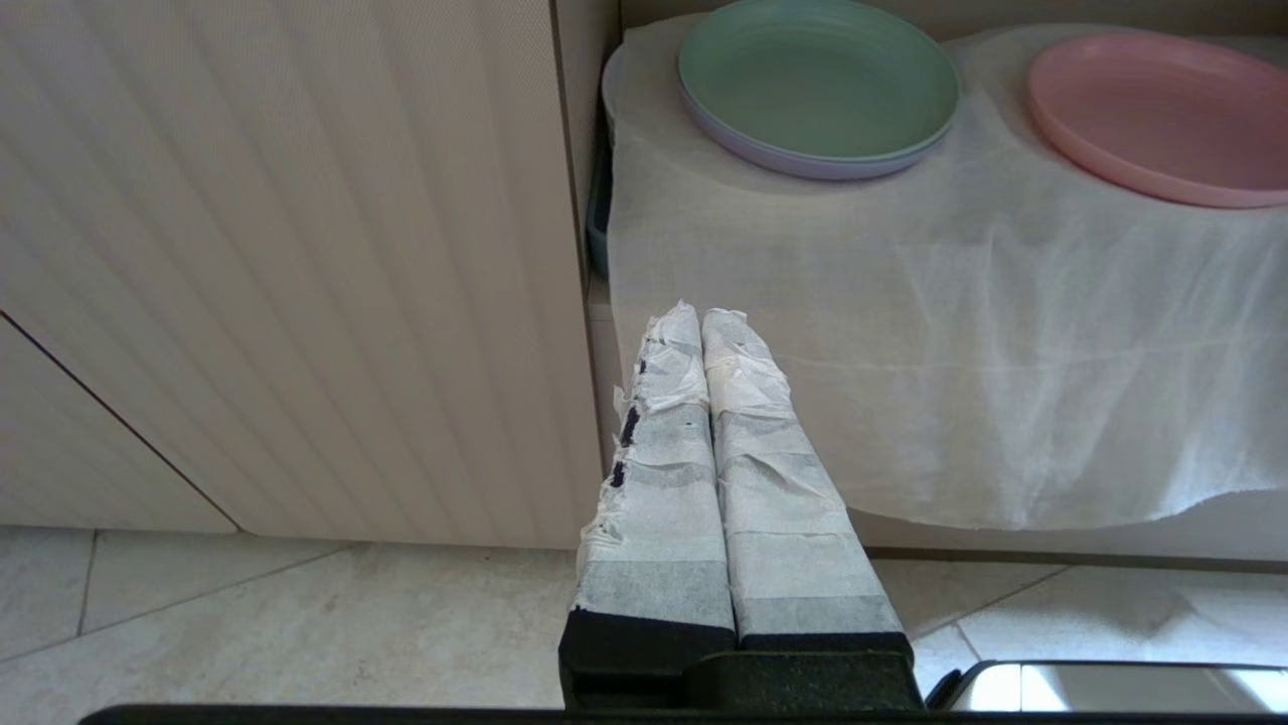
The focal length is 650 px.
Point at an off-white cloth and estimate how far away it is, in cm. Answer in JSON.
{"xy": [1021, 318], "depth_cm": 41.0}
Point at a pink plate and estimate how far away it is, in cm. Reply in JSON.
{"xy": [1155, 107], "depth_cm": 45.5}
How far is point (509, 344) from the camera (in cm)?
42.5
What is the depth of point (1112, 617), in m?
0.688
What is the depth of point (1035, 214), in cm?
39.6
